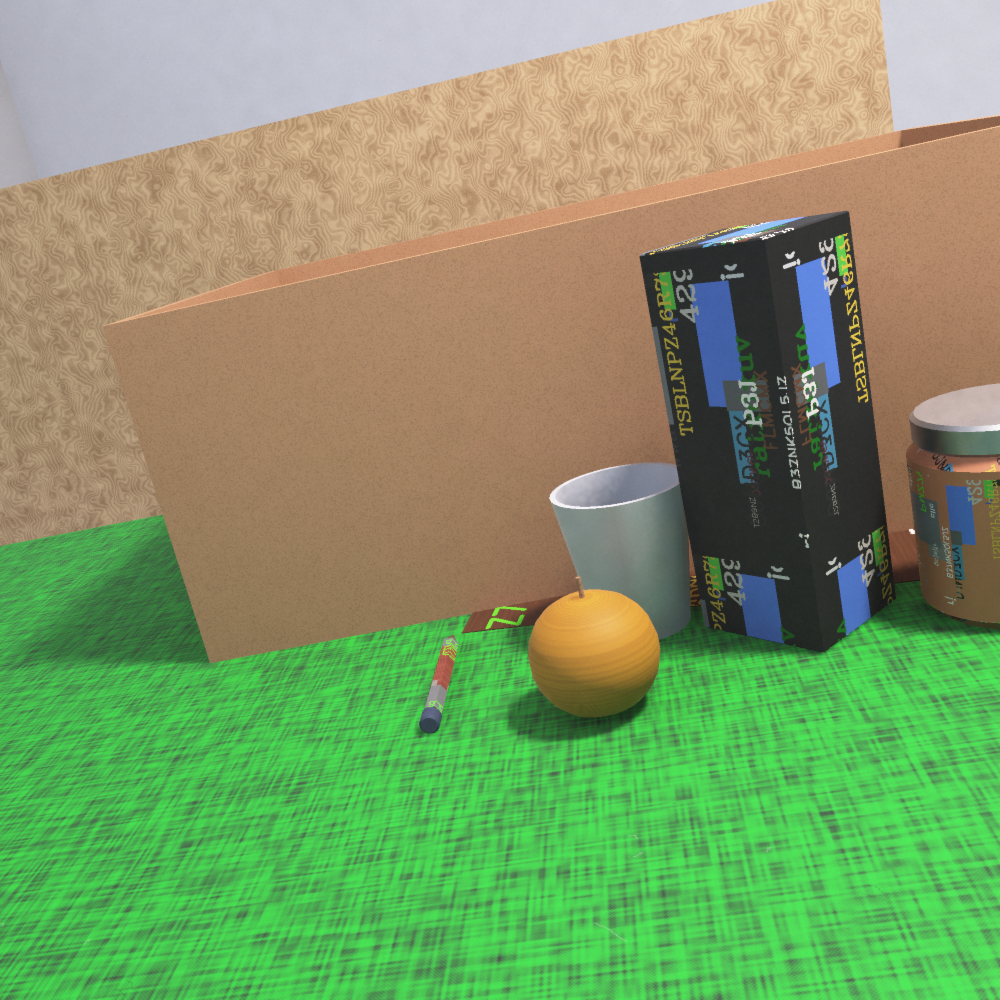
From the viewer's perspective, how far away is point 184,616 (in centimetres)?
78.1

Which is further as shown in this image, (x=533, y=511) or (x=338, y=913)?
(x=533, y=511)

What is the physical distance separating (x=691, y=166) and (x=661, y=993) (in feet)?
3.35

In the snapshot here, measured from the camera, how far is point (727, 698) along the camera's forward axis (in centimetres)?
49.4

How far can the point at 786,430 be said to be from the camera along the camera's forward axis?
485mm

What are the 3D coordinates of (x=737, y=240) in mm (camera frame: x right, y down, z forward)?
(106, -116, 472)

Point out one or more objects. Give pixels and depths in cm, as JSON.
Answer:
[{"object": "pencil", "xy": [439, 687], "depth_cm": 55.0}, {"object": "cup", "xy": [630, 537], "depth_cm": 54.3}]

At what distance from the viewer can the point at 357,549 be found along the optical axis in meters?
0.65

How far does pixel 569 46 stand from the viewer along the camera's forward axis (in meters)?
3.20

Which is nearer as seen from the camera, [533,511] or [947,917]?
[947,917]

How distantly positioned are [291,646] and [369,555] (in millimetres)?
81

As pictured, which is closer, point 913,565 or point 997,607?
point 997,607

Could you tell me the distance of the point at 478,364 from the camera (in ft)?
2.03

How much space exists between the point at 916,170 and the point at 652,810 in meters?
0.38

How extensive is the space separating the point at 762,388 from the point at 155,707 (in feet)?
1.30

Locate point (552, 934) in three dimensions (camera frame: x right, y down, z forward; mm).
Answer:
(18, 150, 365)

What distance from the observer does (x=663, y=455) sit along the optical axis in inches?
24.84

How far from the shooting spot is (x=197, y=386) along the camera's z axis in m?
0.63
